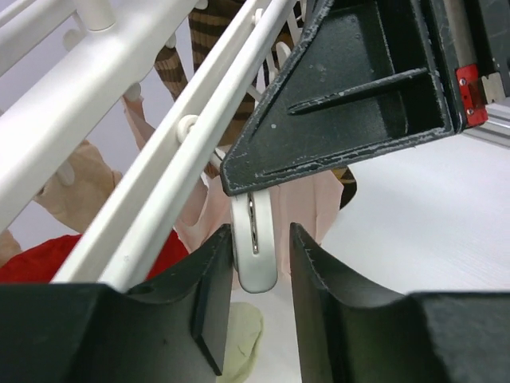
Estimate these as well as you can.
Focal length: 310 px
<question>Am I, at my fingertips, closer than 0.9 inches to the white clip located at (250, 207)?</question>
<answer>No</answer>
